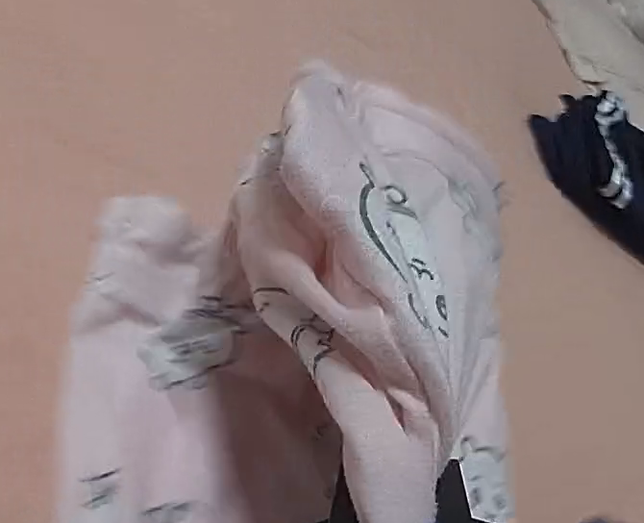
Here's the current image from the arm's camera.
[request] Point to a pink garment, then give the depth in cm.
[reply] <178, 438>, 16.5cm
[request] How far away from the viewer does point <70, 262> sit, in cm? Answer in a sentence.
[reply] Point <70, 262> sits 18.5cm from the camera.
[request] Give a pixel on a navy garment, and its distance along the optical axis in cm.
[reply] <620, 188>, 44.9cm
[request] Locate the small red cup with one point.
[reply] I can't spot any small red cup.
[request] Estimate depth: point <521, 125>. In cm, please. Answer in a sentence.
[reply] The camera's distance to point <521, 125> comes out to 48.5cm.
